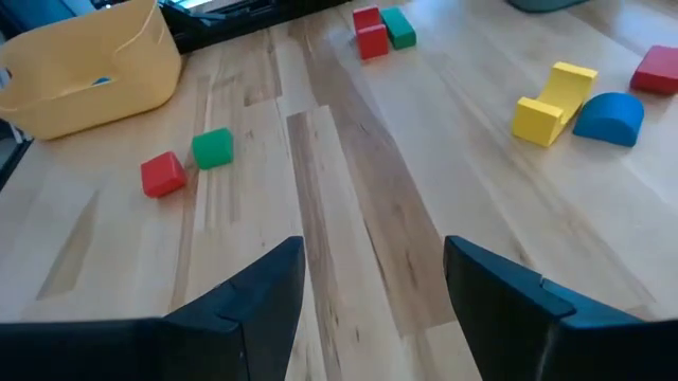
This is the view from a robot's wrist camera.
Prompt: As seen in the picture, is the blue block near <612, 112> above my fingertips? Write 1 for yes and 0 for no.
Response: 1.

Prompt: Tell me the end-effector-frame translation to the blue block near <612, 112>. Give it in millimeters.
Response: The move is 171 millimetres right, 24 millimetres up and 142 millimetres forward.

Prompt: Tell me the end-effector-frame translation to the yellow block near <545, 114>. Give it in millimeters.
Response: The move is 125 millimetres right, 22 millimetres up and 143 millimetres forward.

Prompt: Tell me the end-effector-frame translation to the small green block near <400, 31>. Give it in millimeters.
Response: The move is 48 millimetres right, 87 millimetres up and 311 millimetres forward.

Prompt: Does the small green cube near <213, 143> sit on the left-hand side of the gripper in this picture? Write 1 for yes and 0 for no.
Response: 1

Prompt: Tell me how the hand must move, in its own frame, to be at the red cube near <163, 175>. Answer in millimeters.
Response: The TCP reaches the red cube near <163, 175> after a tool-frame translation of 166 millimetres left, 34 millimetres down and 182 millimetres forward.

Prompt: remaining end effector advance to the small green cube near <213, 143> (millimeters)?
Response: Looks like 211 millimetres.

